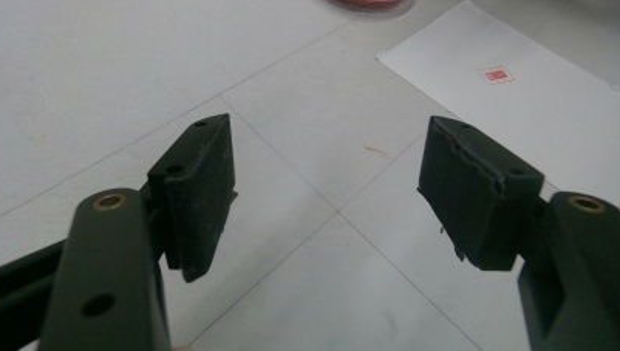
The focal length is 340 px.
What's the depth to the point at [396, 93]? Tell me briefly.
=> 197 mm or so.
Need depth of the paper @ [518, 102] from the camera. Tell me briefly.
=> It's 205 mm away.
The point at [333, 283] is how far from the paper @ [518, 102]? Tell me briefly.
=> Approximately 163 mm.
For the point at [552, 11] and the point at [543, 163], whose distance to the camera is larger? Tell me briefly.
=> The more distant is the point at [552, 11].
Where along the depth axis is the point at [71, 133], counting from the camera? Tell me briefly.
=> It's about 156 mm away.
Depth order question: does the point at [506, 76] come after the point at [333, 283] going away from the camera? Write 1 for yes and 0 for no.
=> 1
